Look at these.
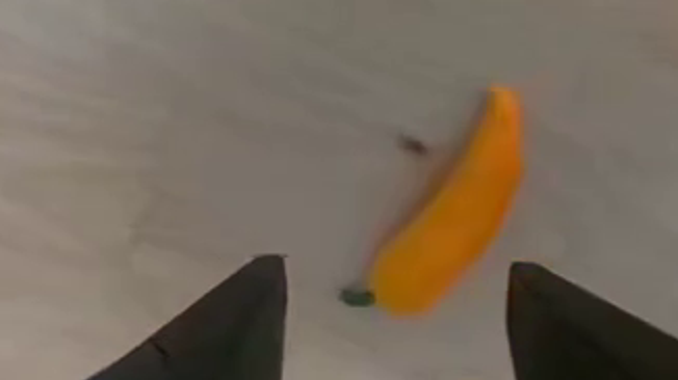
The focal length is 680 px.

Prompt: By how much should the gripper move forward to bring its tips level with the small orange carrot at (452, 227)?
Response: 0.9 inches.

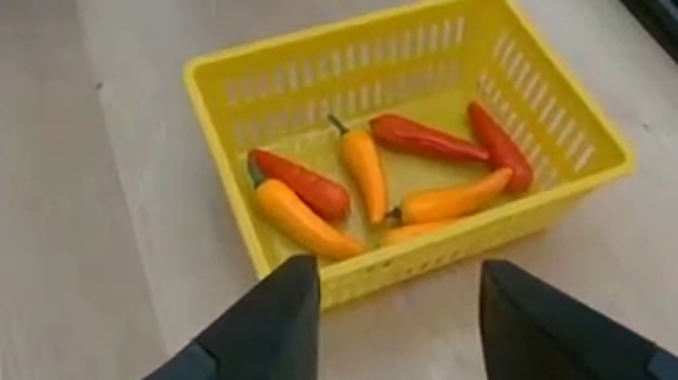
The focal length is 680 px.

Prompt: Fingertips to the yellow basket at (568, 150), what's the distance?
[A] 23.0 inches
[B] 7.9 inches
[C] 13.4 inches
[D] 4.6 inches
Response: B

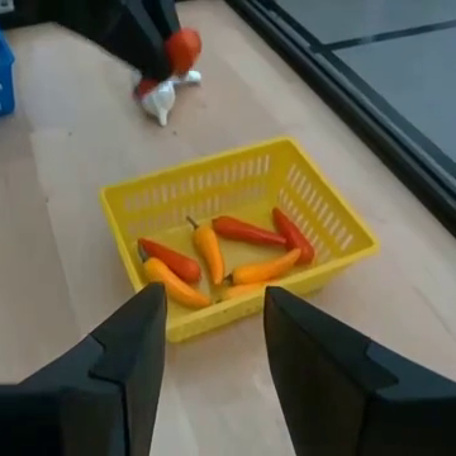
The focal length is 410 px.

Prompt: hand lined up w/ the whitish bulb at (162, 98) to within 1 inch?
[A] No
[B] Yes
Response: A

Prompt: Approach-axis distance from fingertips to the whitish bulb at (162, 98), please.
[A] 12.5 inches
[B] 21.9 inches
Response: A

